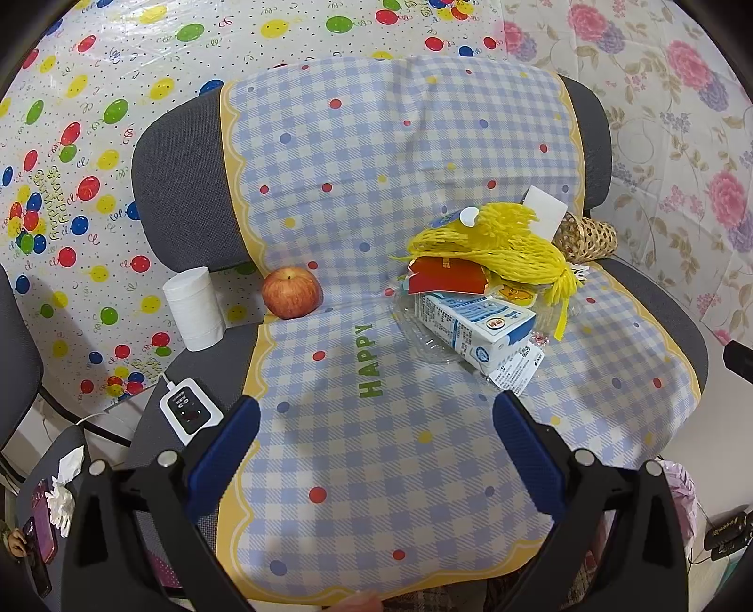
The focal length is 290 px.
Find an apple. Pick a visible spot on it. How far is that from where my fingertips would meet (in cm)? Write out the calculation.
Where the fingertips would meet: at (374, 393), depth ≈ 13.1 cm
Apple: at (292, 293), depth ≈ 37.6 cm
Ahead = object depth − fingertip depth = 37.6 − 13.1 = 24.5 cm
Right of the fingertips ≈ -11.1 cm
Down from the fingertips ≈ -6.7 cm
Distance = √(ahead² + right² + down²) = √(24.5² + (-11.1)² + (-6.7)²) = 27.7 cm
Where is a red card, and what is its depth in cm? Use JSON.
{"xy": [447, 278], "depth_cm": 27.7}
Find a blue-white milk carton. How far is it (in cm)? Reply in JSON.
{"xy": [476, 330], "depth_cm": 22.3}
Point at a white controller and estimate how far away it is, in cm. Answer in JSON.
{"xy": [191, 411], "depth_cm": 26.7}
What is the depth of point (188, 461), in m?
0.063
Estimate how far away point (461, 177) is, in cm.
37.4
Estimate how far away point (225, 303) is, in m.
0.566
